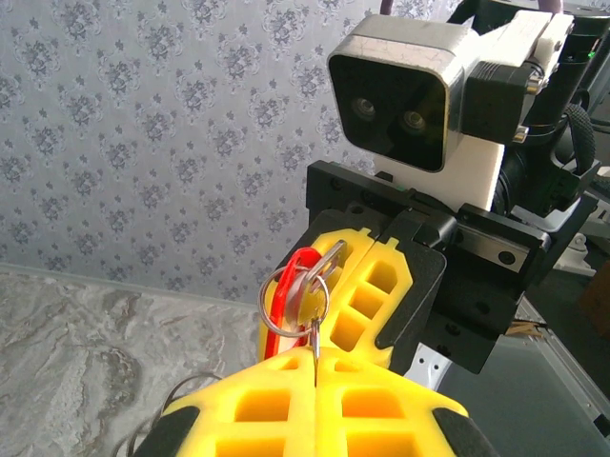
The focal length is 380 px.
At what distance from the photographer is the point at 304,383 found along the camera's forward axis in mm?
72

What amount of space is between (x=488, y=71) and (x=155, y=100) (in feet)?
1.938

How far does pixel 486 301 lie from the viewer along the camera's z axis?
149mm

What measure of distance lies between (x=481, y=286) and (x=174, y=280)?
0.714m

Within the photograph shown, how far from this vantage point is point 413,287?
123 mm

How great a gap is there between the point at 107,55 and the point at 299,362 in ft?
2.074

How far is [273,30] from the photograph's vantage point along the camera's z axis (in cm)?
55.1

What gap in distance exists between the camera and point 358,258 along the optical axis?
0.437 feet

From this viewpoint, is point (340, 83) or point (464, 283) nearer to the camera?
point (340, 83)

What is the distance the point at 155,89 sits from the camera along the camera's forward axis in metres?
0.584

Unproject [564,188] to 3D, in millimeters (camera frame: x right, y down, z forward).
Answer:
(159, -26, 230)

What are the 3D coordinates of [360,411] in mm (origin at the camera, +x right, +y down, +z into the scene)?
(10, 36, 73)

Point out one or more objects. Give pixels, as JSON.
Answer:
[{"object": "keyring", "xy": [294, 295]}]

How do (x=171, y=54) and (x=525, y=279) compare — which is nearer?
(x=525, y=279)

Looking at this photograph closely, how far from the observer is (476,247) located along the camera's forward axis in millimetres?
147

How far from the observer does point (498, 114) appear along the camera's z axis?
0.111 m

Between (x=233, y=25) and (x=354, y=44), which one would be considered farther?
(x=233, y=25)

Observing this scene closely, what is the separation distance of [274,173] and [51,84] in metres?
0.370
